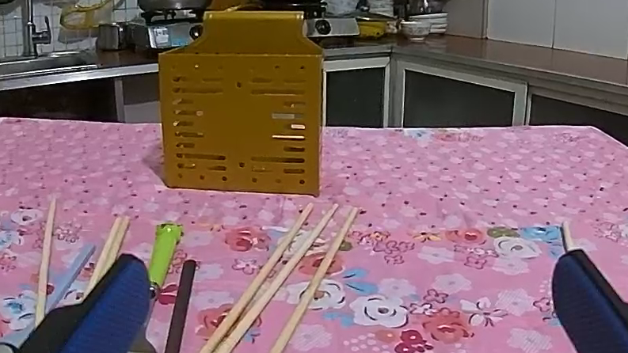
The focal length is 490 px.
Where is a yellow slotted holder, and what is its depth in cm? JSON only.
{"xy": [238, 93], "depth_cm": 43.4}
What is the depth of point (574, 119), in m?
1.15
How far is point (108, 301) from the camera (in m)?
0.09
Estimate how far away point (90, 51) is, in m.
1.49
